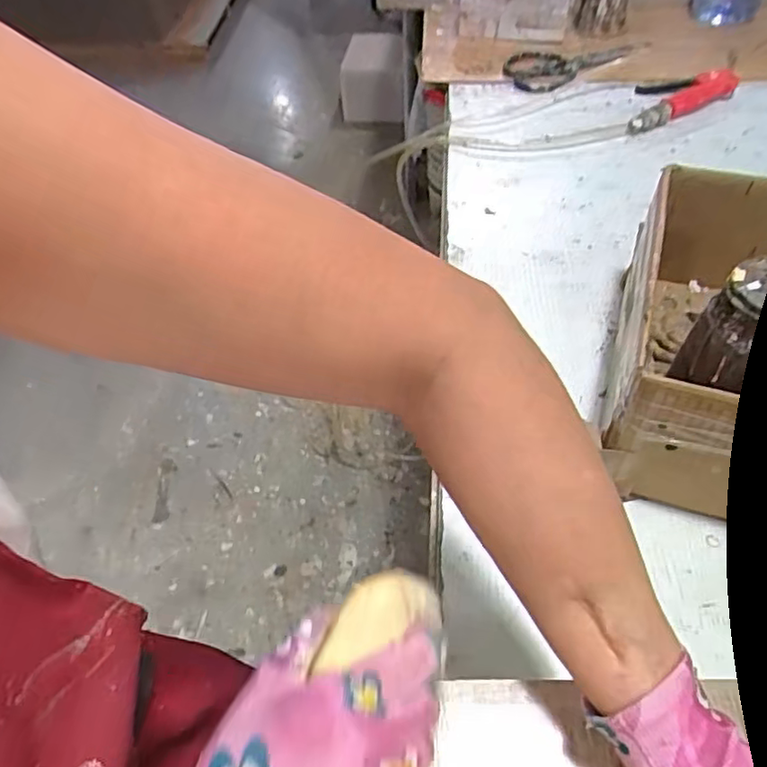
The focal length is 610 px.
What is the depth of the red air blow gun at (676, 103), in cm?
81.0
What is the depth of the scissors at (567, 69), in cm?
89.6
